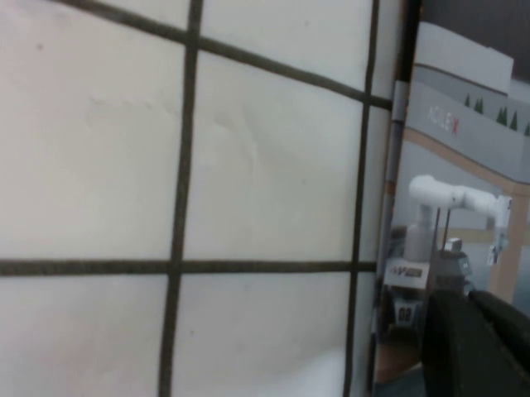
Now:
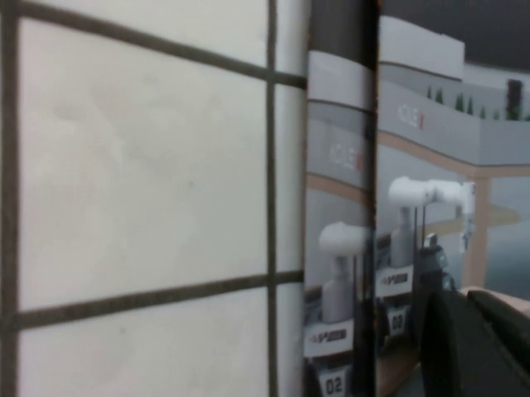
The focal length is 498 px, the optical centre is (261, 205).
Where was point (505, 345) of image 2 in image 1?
on the gripper
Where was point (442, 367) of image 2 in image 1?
on the gripper
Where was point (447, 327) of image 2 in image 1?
on the gripper
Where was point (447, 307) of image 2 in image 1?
on the gripper
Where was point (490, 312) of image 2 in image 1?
on the gripper
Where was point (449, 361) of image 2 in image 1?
on the gripper
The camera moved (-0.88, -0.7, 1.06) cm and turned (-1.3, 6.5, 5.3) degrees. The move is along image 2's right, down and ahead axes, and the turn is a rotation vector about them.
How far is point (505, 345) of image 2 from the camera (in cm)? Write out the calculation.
Same point in image 1: it moves with the camera, so can't triangulate
Depth by eye ≈ 8.8 cm
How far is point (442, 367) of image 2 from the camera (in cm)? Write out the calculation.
Same point in image 1: it moves with the camera, so can't triangulate
Depth by eye ≈ 9.4 cm
